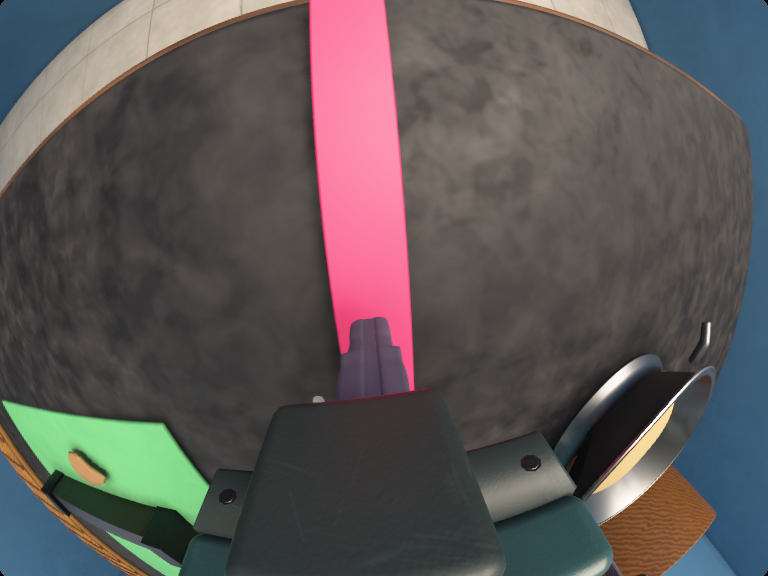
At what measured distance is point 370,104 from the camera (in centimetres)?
16.0

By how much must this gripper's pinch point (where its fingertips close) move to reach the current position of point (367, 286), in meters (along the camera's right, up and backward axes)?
(-0.003, 0.026, -0.029)

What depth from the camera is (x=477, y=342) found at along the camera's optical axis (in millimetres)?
239

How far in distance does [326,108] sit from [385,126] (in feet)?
0.133

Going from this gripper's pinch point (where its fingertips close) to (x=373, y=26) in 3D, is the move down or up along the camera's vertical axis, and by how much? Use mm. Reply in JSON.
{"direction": "up", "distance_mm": 207}

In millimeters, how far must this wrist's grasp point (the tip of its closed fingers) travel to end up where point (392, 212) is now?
77

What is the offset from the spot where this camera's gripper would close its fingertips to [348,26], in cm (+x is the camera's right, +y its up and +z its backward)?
(-1.7, 20.7, 2.7)

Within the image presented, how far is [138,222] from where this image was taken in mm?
178

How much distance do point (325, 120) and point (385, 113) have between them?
0.039 m

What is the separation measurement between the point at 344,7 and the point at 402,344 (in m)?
0.258

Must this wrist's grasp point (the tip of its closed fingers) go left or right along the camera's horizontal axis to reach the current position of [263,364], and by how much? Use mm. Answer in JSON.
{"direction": "left", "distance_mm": 95}

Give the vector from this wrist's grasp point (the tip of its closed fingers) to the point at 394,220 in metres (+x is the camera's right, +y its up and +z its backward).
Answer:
(0.015, 0.069, -0.018)

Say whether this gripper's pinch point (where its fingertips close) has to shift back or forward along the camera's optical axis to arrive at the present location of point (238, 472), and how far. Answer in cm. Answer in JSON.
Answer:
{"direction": "back", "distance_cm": 11.3}

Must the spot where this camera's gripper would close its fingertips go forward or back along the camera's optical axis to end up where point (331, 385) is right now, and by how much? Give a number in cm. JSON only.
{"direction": "forward", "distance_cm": 7.1}

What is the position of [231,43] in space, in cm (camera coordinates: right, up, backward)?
(-12.0, 19.3, -14.5)

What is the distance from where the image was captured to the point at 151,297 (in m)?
0.197

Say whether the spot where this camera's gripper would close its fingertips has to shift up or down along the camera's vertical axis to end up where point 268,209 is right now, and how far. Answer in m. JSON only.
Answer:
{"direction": "up", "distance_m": 0.082}

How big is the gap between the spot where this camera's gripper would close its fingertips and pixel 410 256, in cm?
7.2

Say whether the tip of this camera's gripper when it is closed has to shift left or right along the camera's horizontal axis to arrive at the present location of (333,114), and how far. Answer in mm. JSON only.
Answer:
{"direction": "left", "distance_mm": 25}

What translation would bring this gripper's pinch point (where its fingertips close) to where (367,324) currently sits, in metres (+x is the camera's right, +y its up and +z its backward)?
(-0.001, 0.005, 0.011)
